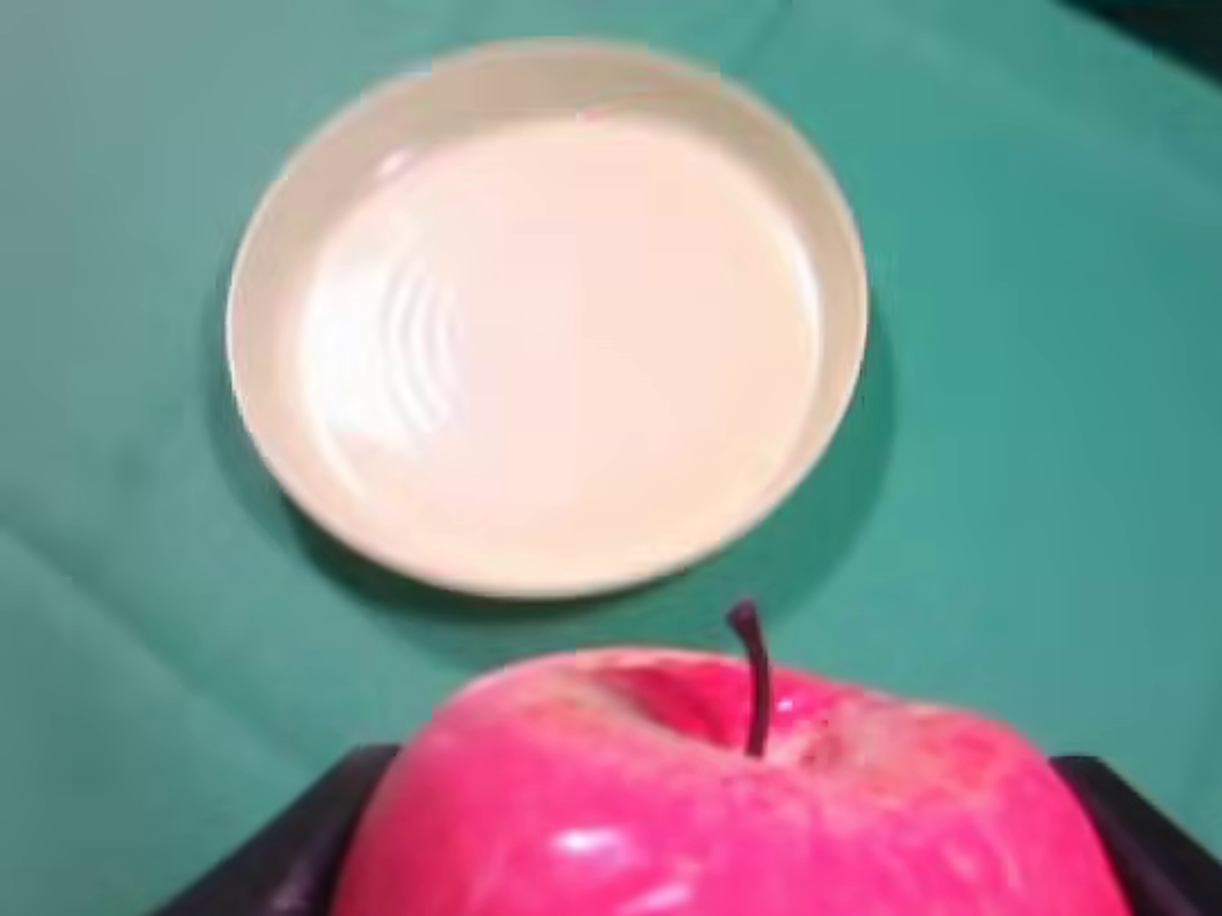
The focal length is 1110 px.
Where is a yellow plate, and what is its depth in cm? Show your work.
Pixel: (552, 318)
Endpoints: (226, 318), (865, 318)
Size in pixels = 865 - 226 = 639 px
Actual size: about 18.1 cm
Distance from the camera = focal length * actual size / size in pixels = 1110 * 18.1 / 639 = 31.4 cm
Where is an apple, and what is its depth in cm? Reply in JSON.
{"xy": [732, 887], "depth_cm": 7.3}
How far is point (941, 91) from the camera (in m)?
0.383
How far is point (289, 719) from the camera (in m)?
0.289
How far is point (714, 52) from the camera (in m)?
0.386
